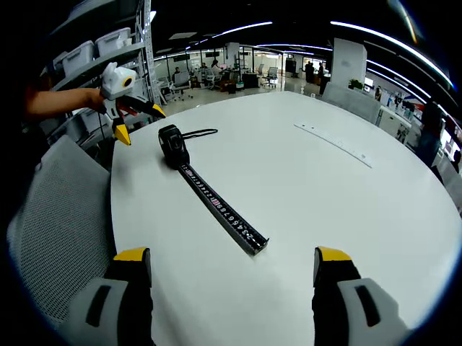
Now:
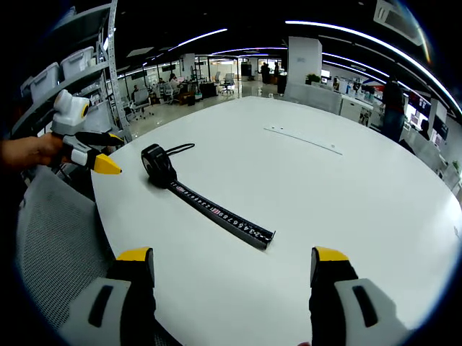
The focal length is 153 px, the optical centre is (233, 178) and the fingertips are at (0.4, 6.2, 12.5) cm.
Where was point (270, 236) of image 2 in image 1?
[262, 242]
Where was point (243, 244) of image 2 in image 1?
[234, 244]
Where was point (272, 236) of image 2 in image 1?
[265, 242]
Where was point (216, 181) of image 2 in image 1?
[228, 171]
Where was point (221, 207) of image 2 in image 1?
[221, 199]
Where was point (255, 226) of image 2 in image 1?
[249, 227]
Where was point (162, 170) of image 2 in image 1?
[173, 151]
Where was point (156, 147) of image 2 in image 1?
[172, 128]
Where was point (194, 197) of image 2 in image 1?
[199, 184]
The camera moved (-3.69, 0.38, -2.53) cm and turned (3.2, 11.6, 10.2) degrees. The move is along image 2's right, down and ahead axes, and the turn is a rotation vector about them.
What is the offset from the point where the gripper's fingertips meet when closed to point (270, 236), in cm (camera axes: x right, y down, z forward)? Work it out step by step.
In image 1: (262, 242)
Lens distortion: small
Corrected for the turn = (262, 242) rotated by (-3.2, -11.6, -10.2) degrees = (243, 247)
Shift in x = 243 − 270 = -27 px
Pixels from centre = 243 − 233 = 10 px
Depth = (focal length × move right − pixels from centre × move ahead) / shift = (153 × (-3.69) − 10 × (-2.53)) / (-27) = (-564.57 − (-25.3)) / (-27) = -539.27 / (-27) = 20.0 cm
Right of the camera ≈ 5.2 cm
Down from the camera ≈ 8.2 cm
From the fingertips = (right, down, depth) − fingertips = (5.2, 8.2, 20.0) − (0.4, 6.2, 12.5) = (4.8, 2.0, 7.5) cm
Between the fingers? no
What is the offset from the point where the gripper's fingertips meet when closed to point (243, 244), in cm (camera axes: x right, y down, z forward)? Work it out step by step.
In image 1: (234, 244)
Lens distortion: small
Corrected for the turn = (234, 244) rotated by (-3.2, -11.6, -10.2) degrees = (215, 257)
Shift in x = 215 − 243 = -28 px
Pixels from centre = 215 − 233 = -18 px
Depth = (focal length × move right − pixels from centre × move ahead) / shift = (153 × (-3.69) − (-18) × (-2.53)) / (-28) = (-564.57 − 45.54) / (-28) = -610.11 / (-28) = 21.8 cm
Right of the camera ≈ 1.6 cm
Down from the camera ≈ 10.1 cm
From the fingertips = (right, down, depth) − fingertips = (1.6, 10.1, 21.8) − (0.4, 6.2, 12.5) = (1.2, 3.9, 9.3) cm
Between the fingers? no
